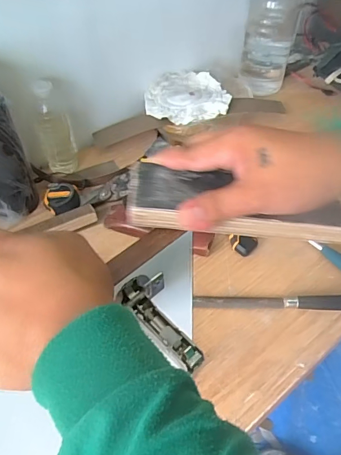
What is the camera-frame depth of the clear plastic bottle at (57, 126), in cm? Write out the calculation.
Edges: (41, 79), (65, 174)
True size parallel to the image plane ≈ 18.5 cm
Size in the image = √((65 - 41)² + (174 - 79)²) = 98 px
Focal length ≈ 400 px
Distance = focal length × true size / size in the image = 400 × 18.5 / 98 = 75.5 cm
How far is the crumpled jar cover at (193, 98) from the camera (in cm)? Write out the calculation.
Edges: (144, 97), (232, 97)
True size parallel to the image plane ≈ 19.1 cm
Size in the image = 232 - 144 = 88 px
Distance = focal length × true size / size in the image = 400 × 19.1 / 88 = 86.8 cm
